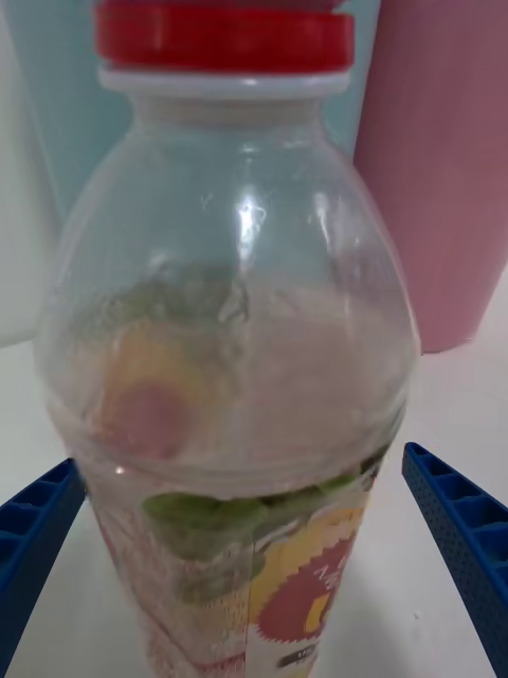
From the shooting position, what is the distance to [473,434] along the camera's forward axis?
0.785ft

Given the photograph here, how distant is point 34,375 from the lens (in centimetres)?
27.5

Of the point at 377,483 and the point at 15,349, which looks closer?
the point at 377,483

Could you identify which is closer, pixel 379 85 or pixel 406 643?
pixel 406 643

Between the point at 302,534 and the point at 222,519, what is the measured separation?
17mm

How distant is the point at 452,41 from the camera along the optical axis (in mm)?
189

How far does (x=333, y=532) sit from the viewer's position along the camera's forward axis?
78 mm

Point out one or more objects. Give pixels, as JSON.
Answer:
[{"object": "bottle", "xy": [233, 349]}]

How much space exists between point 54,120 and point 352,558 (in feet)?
0.703

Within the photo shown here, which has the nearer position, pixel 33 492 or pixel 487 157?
pixel 33 492

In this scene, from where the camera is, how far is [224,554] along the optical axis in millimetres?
71

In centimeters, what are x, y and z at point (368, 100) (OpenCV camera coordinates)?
(6.2, -12.9, 22.0)

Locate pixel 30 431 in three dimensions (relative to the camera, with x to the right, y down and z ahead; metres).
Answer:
(-0.127, 0.052, 0.237)

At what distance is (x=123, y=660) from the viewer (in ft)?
0.485

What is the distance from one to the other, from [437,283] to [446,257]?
18 mm

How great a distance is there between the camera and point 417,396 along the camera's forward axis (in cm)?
26.6

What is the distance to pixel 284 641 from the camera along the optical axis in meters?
0.106

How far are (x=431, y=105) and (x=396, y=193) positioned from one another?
0.046 m
